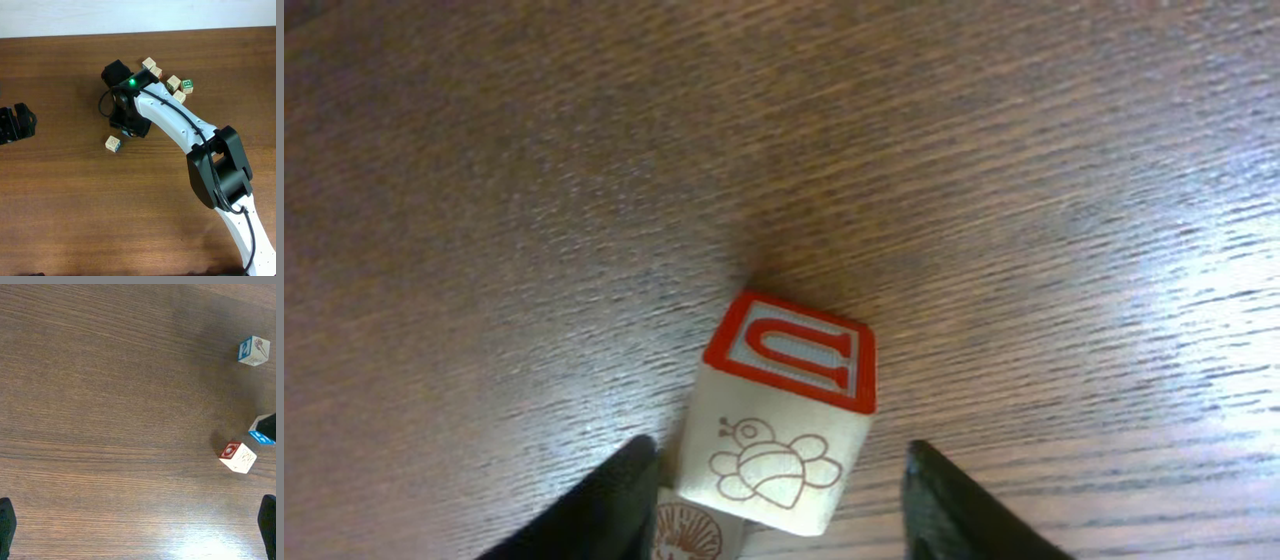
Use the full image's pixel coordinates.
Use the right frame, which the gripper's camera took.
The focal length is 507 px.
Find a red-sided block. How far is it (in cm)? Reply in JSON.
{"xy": [781, 420], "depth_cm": 8.2}
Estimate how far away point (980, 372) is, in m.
0.11
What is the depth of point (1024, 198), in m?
0.09
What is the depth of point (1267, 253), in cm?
9.0
